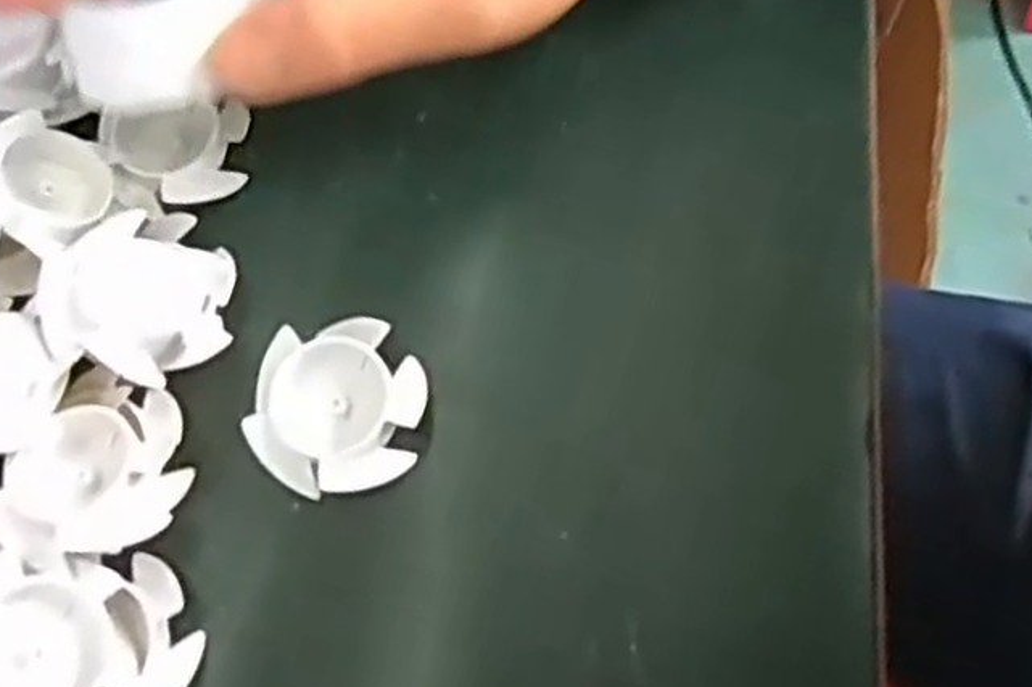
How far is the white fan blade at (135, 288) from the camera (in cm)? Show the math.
Endpoints: (33, 298), (231, 298)
Real size ≈ 4.6 cm
Apparent size = 231 − 33 = 198 px
Focal length ≈ 1170 px
Depth = focal length × real size / apparent size = 1170 × 4.6 / 198 = 27.2 cm
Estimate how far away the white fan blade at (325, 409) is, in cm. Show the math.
Endpoints: (242, 420), (424, 419)
Real size ≈ 4.2 cm
Apparent size = √((424 − 242)² + (420 − 419)²) = 182 px
Depth = focal length × real size / apparent size = 1170 × 4.2 / 182 = 27.0 cm
